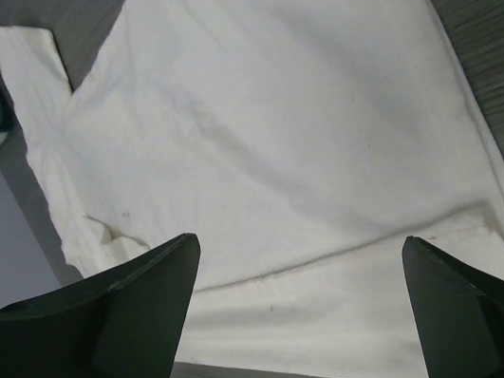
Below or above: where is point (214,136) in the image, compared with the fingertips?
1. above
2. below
1.
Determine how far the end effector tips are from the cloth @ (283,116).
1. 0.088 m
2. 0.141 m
2.
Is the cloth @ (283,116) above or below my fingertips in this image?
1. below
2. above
2.
